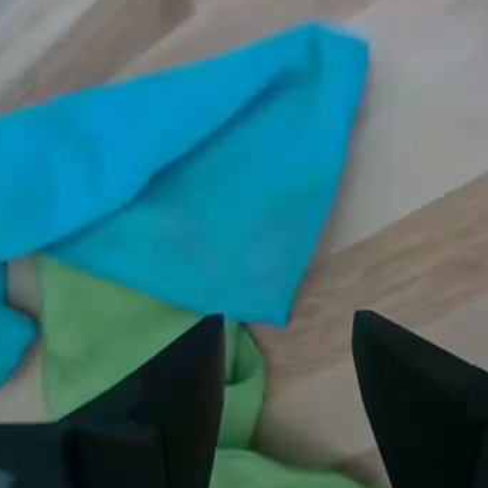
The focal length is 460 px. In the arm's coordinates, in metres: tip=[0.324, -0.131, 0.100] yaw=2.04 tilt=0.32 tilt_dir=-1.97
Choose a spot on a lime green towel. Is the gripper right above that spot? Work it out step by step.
Lime green towel: at (108, 326)
Going straight down, the gripper lands at: (315, 269)
Error right in the image ≈ -0.101 m
Error up in the image ≈ -0.029 m
Image right, in the arm's axes = (cos(yaw), sin(yaw)) = (cos(2.04), sin(2.04)) = (-0.452, 0.892)
Image up, in the arm's axes = (-sin(yaw), cos(yaw)) = (-0.892, -0.452)
Move = error right * image right + error up * image up = -0.101 * (-0.452, 0.892) + (-0.029) * (-0.892, -0.452) = (0.072, -0.077) m
Target = tip + move = (0.324, -0.131) + (0.072, -0.077) = (0.396, -0.208) m
Distance to move = sqrt(0.072^2 + (-0.077)^2) = 0.105 m
Lined up (within 0.02 m)? 0.105 >= 0.02, so no
